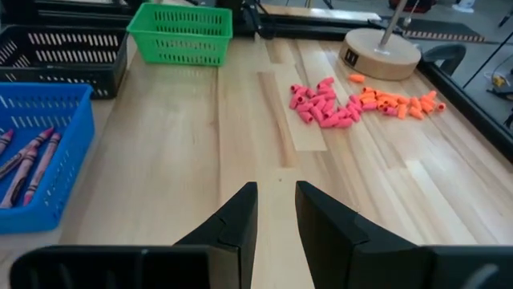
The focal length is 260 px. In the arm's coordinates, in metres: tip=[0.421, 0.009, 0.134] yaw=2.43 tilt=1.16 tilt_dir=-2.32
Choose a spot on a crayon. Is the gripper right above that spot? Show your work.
Crayon: pixel (13, 161)
Going straight down, the gripper lands: below the image
Offset right in the image ≈ -0.241 m
Offset up in the image ≈ 0.106 m
Image right, in the arm's axes = (cos(yaw), sin(yaw)) = (cos(2.43), sin(2.43)) = (-0.757, 0.653)
Image up, in the arm's axes = (-sin(yaw), cos(yaw)) = (-0.653, -0.757)
Move = offset right · image right + offset up · image up = -0.241 · (-0.757, 0.653) + 0.106 · (-0.653, -0.757) = (0.113, -0.238) m
Target = tip + move = (0.421, 0.009) + (0.113, -0.238) = (0.534, -0.229) m
Distance to move = √(0.113² + (-0.238)²) = 0.263 m
Lined up (within 0.02 m)? 0.263 ≥ 0.02, so no
